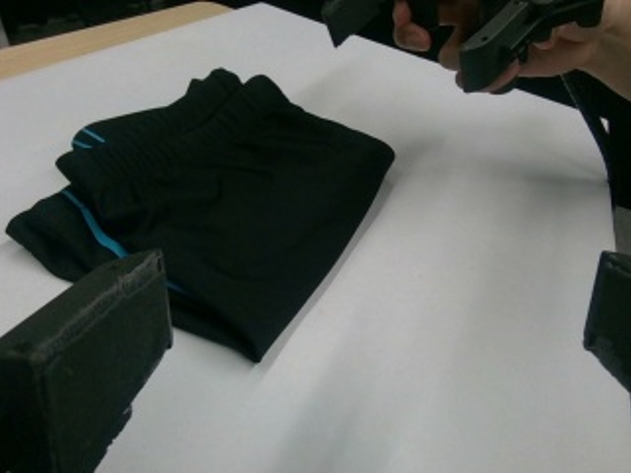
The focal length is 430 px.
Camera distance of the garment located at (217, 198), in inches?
around 10.7 inches
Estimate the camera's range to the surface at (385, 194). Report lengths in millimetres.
around 330 millimetres
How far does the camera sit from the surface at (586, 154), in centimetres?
around 43.2 centimetres
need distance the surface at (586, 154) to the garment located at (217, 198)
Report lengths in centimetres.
around 38.6 centimetres
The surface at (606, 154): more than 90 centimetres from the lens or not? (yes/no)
no
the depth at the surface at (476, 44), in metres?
around 0.183 metres
